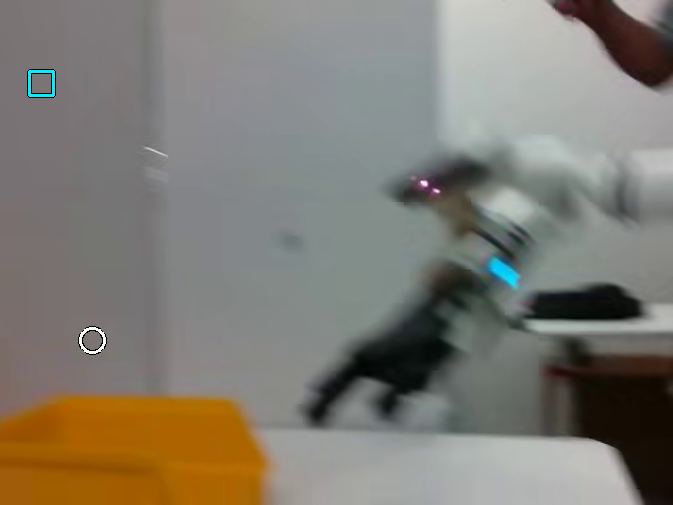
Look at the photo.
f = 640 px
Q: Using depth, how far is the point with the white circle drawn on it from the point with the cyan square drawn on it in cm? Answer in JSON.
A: {"value_cm": 30.2}
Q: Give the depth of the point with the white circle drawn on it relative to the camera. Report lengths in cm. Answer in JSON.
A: {"value_cm": 78.4}
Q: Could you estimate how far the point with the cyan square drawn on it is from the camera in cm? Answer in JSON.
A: {"value_cm": 71.1}
